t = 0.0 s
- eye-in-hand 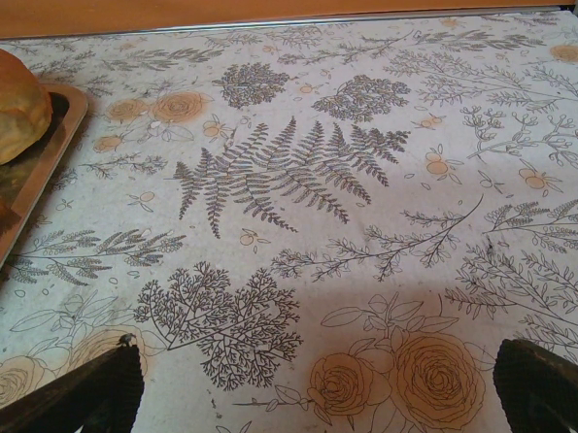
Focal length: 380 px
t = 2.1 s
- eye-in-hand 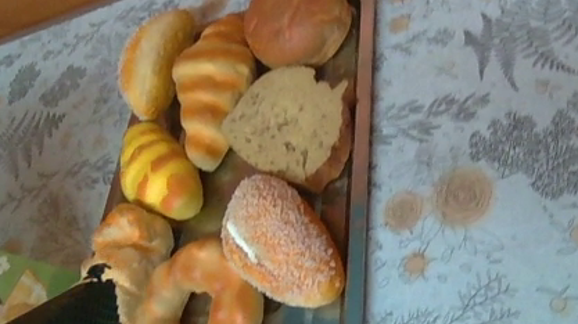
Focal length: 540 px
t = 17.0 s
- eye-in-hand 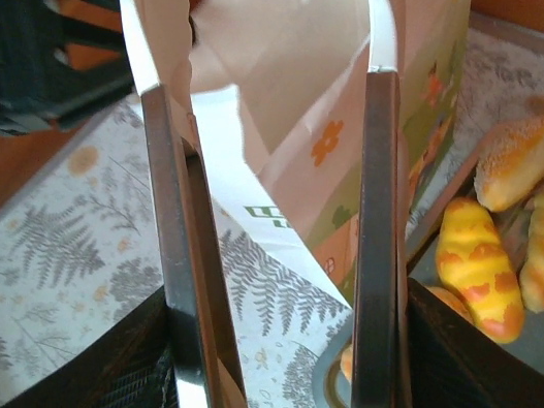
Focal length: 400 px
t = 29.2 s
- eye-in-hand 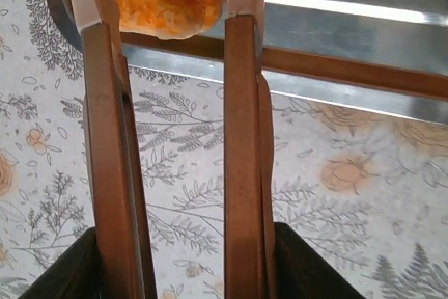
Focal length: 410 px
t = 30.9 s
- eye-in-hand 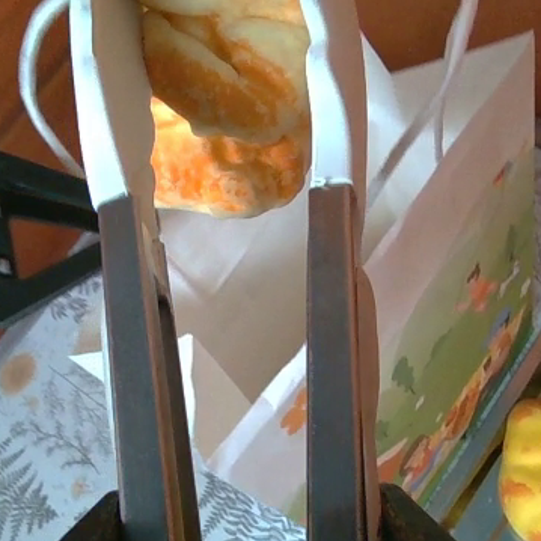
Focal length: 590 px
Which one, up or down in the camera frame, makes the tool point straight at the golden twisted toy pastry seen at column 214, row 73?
Up.
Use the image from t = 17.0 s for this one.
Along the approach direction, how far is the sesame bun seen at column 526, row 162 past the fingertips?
24.1 cm.
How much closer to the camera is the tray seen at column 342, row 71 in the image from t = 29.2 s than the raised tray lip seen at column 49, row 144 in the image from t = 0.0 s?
5.2 cm.
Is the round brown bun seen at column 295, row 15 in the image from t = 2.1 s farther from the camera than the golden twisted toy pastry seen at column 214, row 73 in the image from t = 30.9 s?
Yes.
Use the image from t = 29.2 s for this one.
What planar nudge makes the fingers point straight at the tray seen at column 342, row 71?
7.5 cm right, 0.2 cm up.
